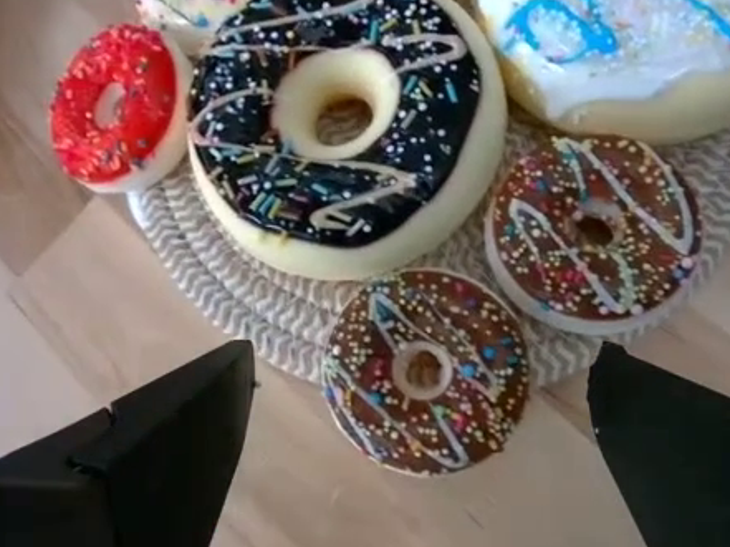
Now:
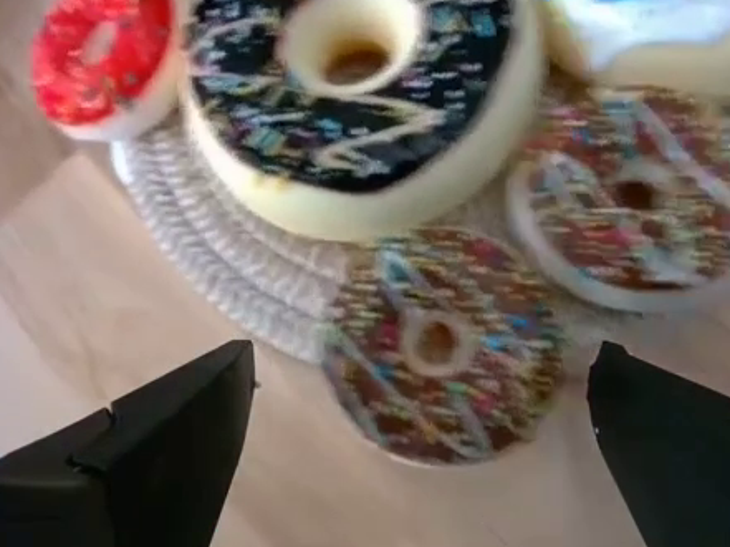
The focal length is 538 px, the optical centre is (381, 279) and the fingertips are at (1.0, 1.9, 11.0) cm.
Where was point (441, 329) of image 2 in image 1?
[423, 360]
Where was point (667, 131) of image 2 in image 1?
[612, 177]
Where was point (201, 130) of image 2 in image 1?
[208, 190]
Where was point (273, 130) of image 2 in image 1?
[271, 195]
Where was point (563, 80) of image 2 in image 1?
[527, 118]
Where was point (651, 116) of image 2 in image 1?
[598, 164]
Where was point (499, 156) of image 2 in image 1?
[469, 206]
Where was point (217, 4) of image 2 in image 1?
[213, 76]
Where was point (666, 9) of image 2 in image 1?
[609, 70]
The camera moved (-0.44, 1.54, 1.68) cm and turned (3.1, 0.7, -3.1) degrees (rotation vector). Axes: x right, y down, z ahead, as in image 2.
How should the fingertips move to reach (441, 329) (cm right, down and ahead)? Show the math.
In image 1: (423, 360)
Lens distortion: small
Corrected for the turn = (423, 360) rotated by (-3.1, -0.7, 3.1) degrees = (412, 392)
Shift in y = 392 - 329 = 63 px
Pixels from centre = 392 - 279 = 113 px
Depth = (focal length × move down - pixels from centre × move ahead) / shift = (538 × 1.54 - 113 × 1.68) / 63 = (828.52 - 189.84) / 63 = 638.68 / 63 = 10.1 cm
Right of the camera = (x - centre x) × depth / focal length = (441 - 381) × 10.1 / 538 = 1.1 cm
Down from the camera = (y - centre y) × depth / focal length = (329 - 279) × 10.1 / 538 = 0.9 cm
From the fingertips = (right, down, depth) - fingertips = (1.1, 0.9, 10.1) - (1.0, 1.9, 11.0) = (0.1, -1.0, -0.9) cm
Would the fingertips close on that exact spot? maybe
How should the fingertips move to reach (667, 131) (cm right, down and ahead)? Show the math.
In image 1: (612, 177)
Lens distortion: small
Corrected for the turn = (612, 177) rotated by (-3.1, -0.7, 3.1) degrees = (607, 220)
Shift in y = 220 - 131 = 89 px
Pixels from centre = 220 - 279 = -59 px
Depth = (focal length × move down - pixels from centre × move ahead) / shift = (538 × 1.54 - (-59) × 1.68) / 89 = (828.52 - (-99.12)) / 89 = 927.64 / 89 = 10.4 cm
Right of the camera = (x - centre x) × depth / focal length = (667 - 381) × 10.4 / 538 = 5.5 cm
Down from the camera = (y - centre y) × depth / focal length = (131 - 279) × 10.4 / 538 = -2.9 cm
From the fingertips = (right, down, depth) - fingertips = (5.5, -2.9, 10.4) - (1.0, 1.9, 11.0) = (4.5, -4.8, -0.6) cm
Would the fingertips close on that exact spot? no
